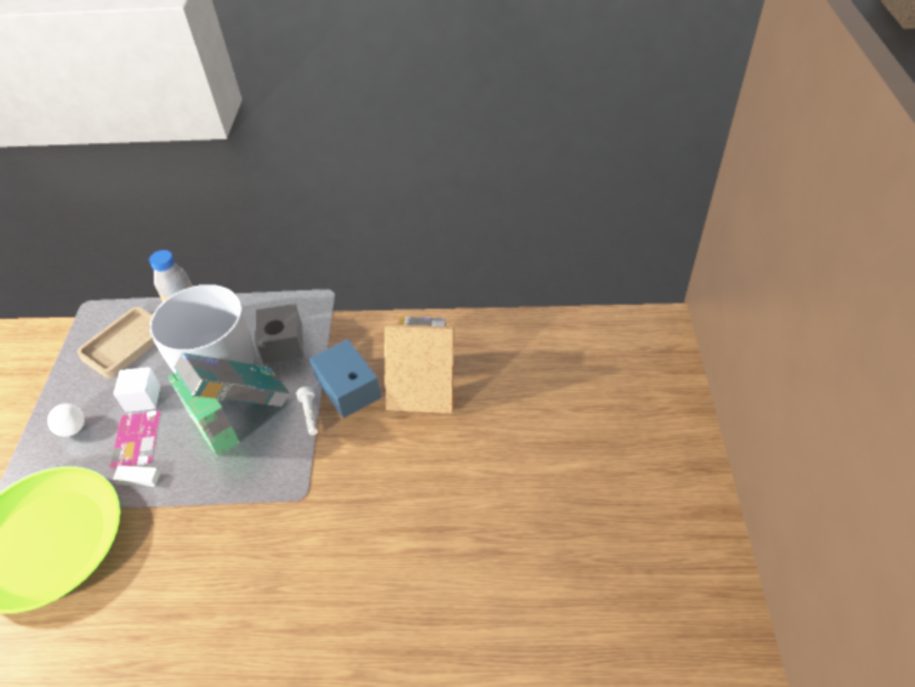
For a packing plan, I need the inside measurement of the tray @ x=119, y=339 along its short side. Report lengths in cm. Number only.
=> 6.7
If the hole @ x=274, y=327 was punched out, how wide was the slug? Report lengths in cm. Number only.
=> 2.9
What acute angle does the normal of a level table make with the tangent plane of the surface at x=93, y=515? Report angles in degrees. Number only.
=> 89
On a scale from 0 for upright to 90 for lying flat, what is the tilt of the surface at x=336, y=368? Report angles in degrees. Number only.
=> 90
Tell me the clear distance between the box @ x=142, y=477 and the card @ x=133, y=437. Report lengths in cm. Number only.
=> 0.7
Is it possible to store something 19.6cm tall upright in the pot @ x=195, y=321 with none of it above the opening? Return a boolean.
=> False
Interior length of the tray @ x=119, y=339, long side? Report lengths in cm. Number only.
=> 10.5
